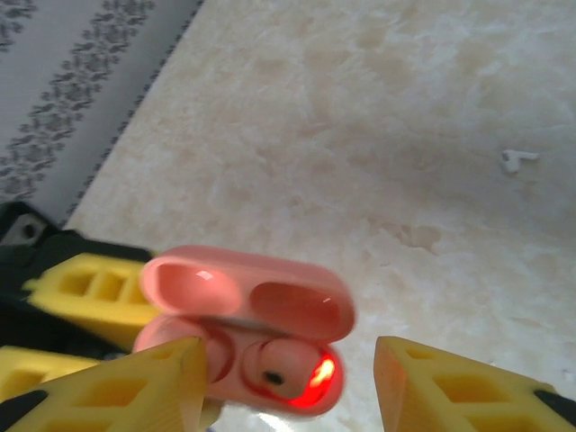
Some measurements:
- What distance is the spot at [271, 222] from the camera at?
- Approximately 430 mm.
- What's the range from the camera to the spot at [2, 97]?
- 509 mm, roughly.
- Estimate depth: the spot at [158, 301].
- The depth is 101 mm.
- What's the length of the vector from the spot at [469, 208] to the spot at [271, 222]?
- About 216 mm.
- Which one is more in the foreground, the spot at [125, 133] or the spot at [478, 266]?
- The spot at [478, 266], it seems.
